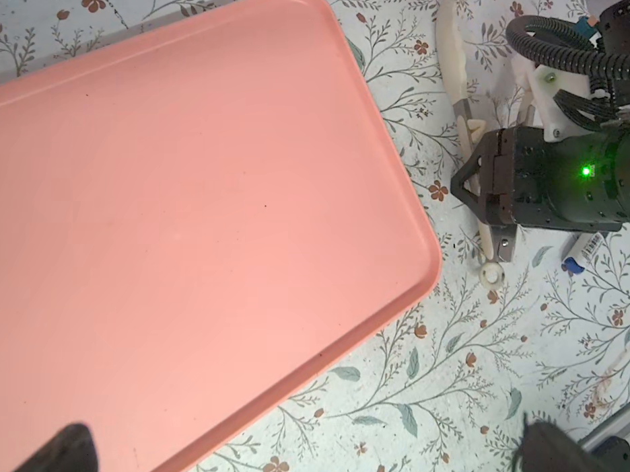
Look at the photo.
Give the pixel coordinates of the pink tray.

(99,212)

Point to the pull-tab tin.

I can't answer that: there isn't a pull-tab tin in the photo.

